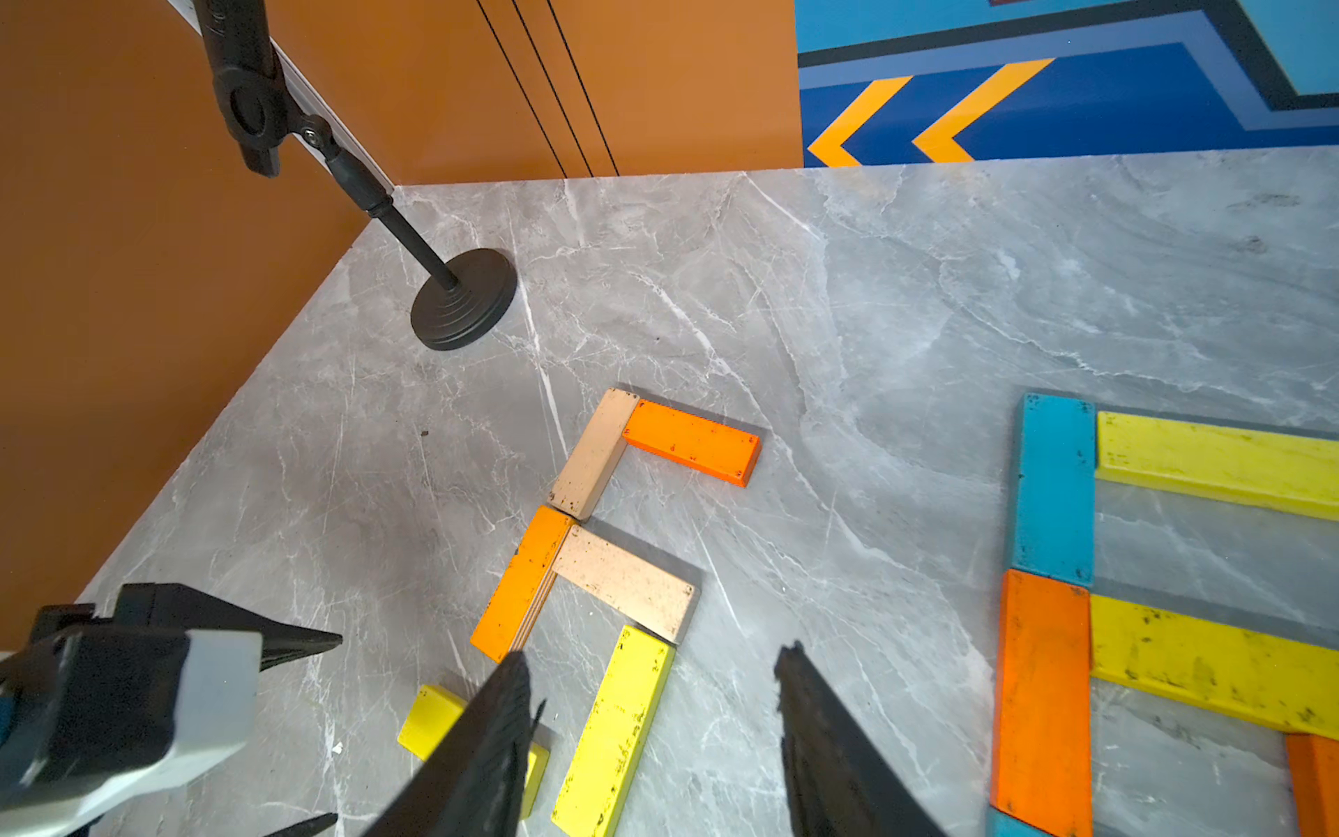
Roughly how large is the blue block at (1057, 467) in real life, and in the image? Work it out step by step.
True size ≈ 8.8 cm
Edge pixels: (1050, 577), (1062, 398)
Size in the image = √((1062 - 1050)² + (577 - 398)²) = 179 px
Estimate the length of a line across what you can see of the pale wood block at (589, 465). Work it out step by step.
True size ≈ 8.8 cm
Edge pixels: (566, 512), (627, 392)
Size in the image = √((627 - 566)² + (512 - 392)²) = 135 px
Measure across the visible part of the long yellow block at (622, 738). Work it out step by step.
True size ≈ 3.1 cm
Edge pixels: (586, 726), (642, 745)
Size in the image = √((642 - 586)² + (745 - 726)²) = 59 px
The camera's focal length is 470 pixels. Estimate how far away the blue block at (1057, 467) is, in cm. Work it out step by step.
Depth = focal length × true size / size in the image = 470 × 8.8 / 179 = 23.1 cm
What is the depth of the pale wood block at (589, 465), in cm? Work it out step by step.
Depth = focal length × true size / size in the image = 470 × 8.8 / 135 = 30.6 cm
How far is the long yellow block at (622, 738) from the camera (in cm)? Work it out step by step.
Depth = focal length × true size / size in the image = 470 × 3.1 / 59 = 24.7 cm
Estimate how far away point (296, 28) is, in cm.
52.5
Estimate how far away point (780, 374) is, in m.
0.321
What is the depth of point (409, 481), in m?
0.385
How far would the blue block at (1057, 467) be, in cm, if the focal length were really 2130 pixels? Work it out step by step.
Depth = focal length × true size / size in the image = 2130 × 8.8 / 179 = 104.7 cm
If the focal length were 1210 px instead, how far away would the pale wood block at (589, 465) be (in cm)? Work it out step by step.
Depth = focal length × true size / size in the image = 1210 × 8.8 / 135 = 78.9 cm
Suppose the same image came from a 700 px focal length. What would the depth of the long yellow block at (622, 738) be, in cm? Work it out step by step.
Depth = focal length × true size / size in the image = 700 × 3.1 / 59 = 36.8 cm
